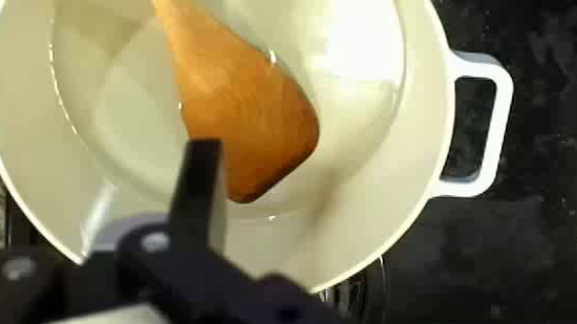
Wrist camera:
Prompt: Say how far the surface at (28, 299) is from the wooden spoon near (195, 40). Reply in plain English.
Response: Roughly 331 mm in a straight line.

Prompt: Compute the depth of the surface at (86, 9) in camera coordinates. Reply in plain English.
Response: 445 mm, roughly.

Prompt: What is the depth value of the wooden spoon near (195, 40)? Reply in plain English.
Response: It's about 422 mm away.

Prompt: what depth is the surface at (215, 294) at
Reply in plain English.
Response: About 97 mm from the camera.

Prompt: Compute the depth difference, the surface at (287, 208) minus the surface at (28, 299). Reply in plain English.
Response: Approximately 419 mm.

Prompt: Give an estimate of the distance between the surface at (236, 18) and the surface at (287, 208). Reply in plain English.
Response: Close to 132 mm.

